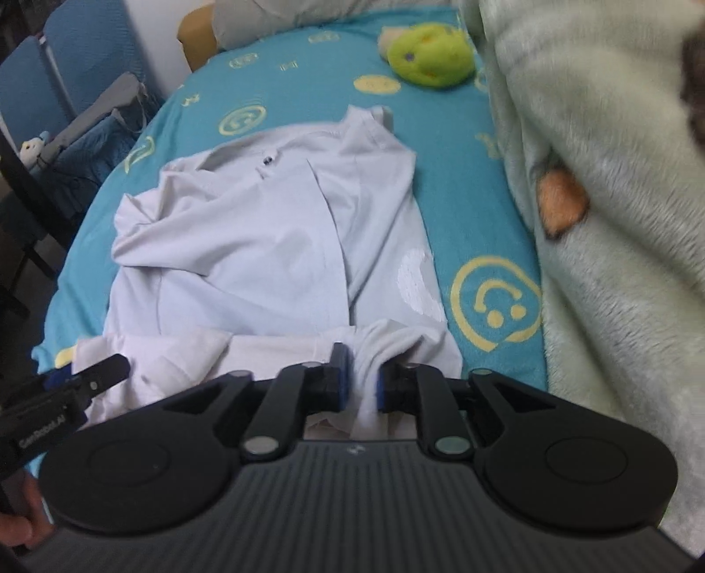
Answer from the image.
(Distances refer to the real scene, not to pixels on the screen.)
Distance (the point at (283,171), the point at (215,91)) ... 44.5 cm
the point at (215,91) depth value ... 54.1 cm
Euclidean the point at (591,474)–the point at (614,129) ... 13.0 cm
spatial distance the point at (578,167) to the point at (148,303) ... 30.6 cm
the point at (591,474) depth (from camera) ... 4.0 cm
the point at (246,344) camera distance ... 16.6 cm
